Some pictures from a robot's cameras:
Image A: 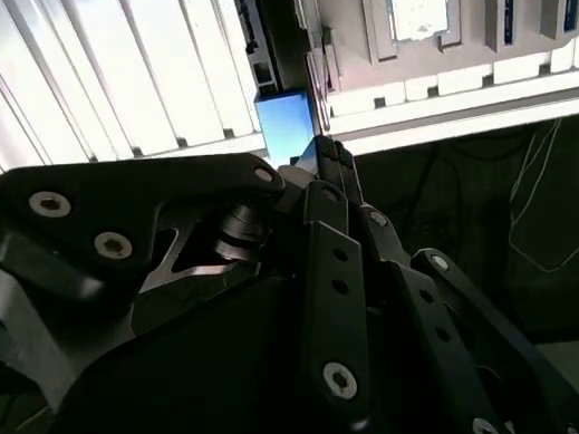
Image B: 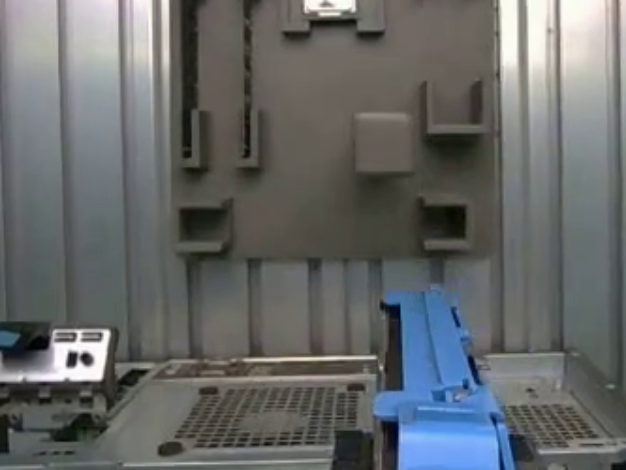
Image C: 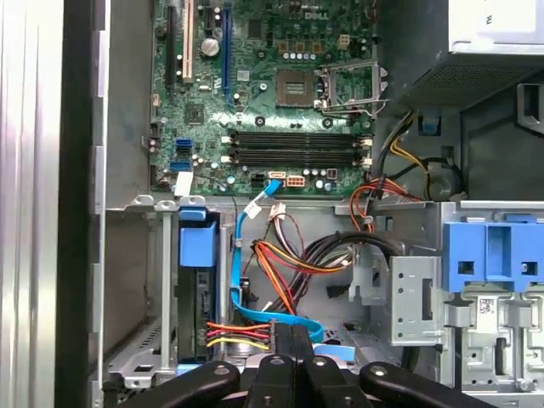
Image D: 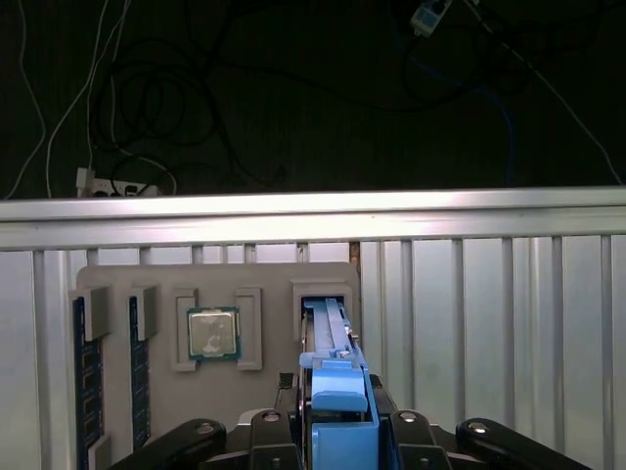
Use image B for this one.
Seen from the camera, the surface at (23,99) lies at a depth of 49.2 centimeters.
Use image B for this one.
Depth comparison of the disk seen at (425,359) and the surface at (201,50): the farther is the surface at (201,50).
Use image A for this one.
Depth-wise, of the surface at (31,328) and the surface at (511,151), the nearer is the surface at (31,328).
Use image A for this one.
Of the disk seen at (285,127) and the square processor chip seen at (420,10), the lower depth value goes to the disk.
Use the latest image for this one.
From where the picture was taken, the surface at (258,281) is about 28.8 centimeters away.
